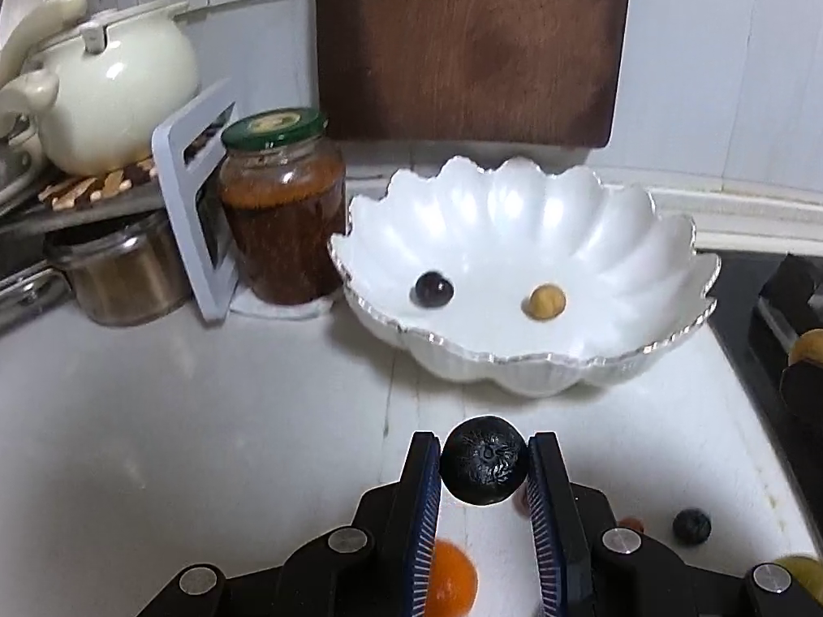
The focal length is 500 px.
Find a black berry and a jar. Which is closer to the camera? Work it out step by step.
Black berry: at (485, 460), depth ≈ 11.6 cm
Jar: at (282, 207), depth ≈ 32.9 cm
Depths: 11.6 < 32.9
Closer: black berry
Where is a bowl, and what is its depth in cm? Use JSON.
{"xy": [530, 256], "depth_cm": 45.0}
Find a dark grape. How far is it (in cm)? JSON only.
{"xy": [430, 290], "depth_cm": 37.1}
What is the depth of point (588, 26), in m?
0.371
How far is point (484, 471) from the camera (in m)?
0.116
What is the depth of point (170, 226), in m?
0.341
